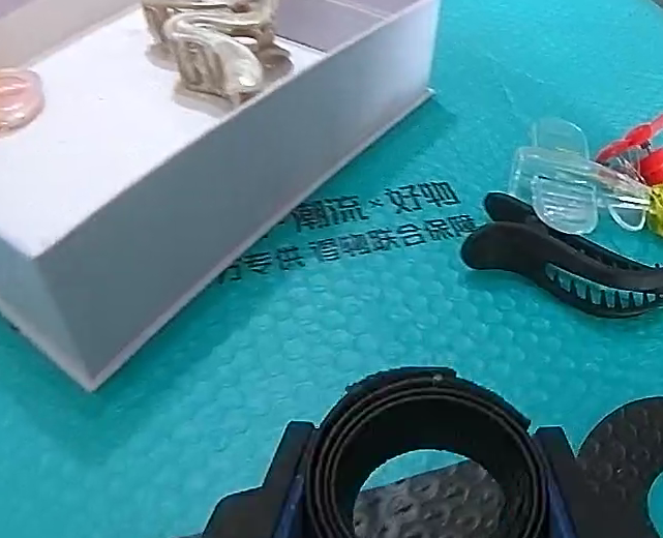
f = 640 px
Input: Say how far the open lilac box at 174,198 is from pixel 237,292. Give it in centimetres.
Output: The segment joining the open lilac box at 174,198 and pixel 237,292 has a length of 4.6 centimetres.
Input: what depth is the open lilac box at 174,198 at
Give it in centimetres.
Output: The open lilac box at 174,198 is at a depth of 19.1 centimetres.
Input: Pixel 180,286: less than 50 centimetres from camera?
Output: yes
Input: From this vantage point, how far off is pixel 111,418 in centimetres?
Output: The camera sees pixel 111,418 at a depth of 18.6 centimetres.
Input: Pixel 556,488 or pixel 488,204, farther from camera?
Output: Given pixel 556,488 and pixel 488,204, the farther one from the lens is pixel 488,204.
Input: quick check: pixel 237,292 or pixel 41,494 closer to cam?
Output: Of the two, pixel 237,292 and pixel 41,494, the one nearest the camera is pixel 41,494.
